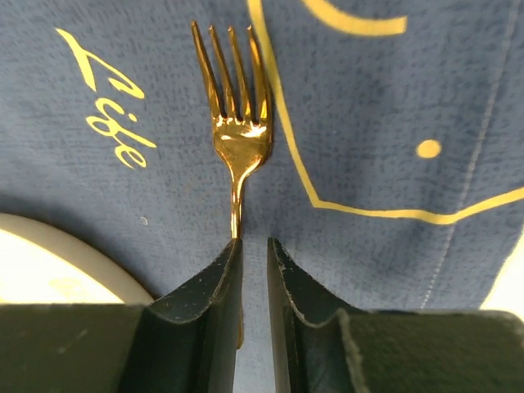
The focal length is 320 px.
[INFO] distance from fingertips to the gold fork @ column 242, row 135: 5.5 cm
